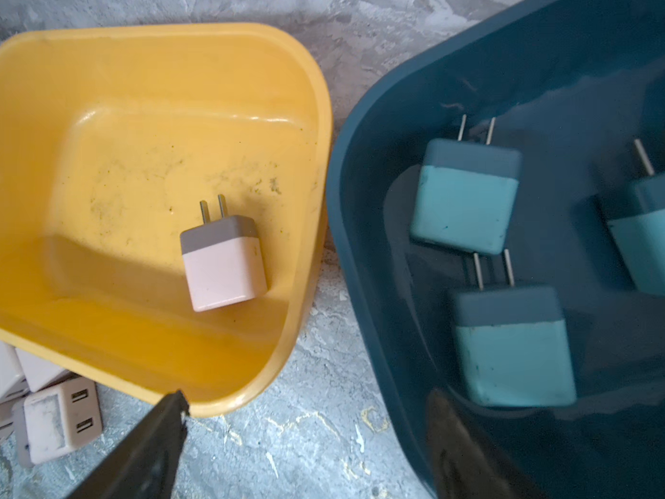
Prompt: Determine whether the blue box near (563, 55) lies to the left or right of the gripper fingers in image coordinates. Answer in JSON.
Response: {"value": "right"}

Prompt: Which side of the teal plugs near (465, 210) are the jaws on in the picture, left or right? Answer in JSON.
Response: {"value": "left"}

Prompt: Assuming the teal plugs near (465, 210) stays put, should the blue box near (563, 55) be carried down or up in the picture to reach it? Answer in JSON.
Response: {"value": "down"}

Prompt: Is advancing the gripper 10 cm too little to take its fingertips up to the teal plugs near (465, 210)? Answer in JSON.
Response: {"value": false}

